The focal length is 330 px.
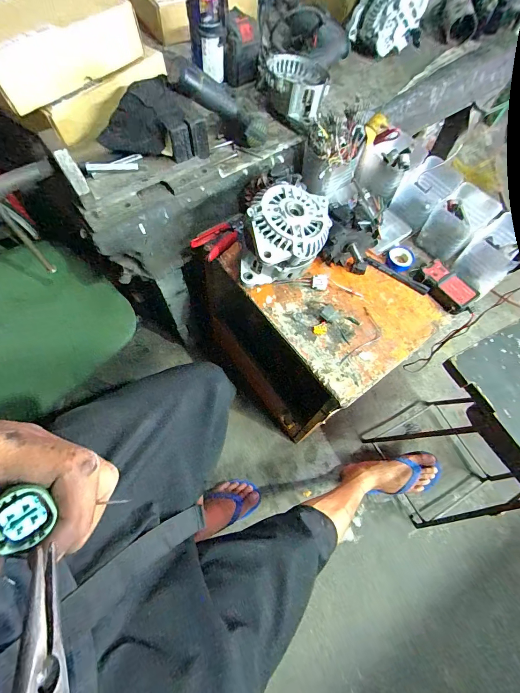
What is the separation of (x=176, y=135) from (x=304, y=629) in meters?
1.105

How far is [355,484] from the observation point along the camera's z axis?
31.98 inches

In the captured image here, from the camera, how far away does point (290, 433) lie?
0.874m

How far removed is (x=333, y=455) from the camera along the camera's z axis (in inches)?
38.49

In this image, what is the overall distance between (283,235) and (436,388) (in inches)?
33.62

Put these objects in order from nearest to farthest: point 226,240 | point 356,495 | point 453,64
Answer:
point 226,240 < point 356,495 < point 453,64

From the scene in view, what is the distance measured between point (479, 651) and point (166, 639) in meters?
0.960

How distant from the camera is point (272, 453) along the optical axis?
96.5cm

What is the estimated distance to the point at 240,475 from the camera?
932 mm

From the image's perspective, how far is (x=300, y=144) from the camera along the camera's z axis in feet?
2.323

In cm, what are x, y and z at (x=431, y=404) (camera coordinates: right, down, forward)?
(54.5, 18.4, 104.6)

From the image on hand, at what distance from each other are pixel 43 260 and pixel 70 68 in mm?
346

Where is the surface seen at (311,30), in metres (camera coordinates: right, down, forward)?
(0.123, -0.749, 0.779)

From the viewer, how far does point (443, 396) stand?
1.077 m

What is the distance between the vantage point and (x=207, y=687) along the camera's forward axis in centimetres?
31.1

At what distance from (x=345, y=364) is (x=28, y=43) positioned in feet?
2.404

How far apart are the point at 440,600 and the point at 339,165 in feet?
3.735

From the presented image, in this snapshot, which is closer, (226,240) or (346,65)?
(226,240)

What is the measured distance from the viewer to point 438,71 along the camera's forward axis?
0.853 m

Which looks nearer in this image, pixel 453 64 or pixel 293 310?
pixel 293 310

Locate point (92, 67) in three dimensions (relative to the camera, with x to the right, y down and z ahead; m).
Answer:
(-0.303, -0.503, 0.593)

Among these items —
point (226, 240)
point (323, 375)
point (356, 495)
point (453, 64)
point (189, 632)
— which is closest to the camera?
point (189, 632)

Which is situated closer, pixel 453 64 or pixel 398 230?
pixel 398 230
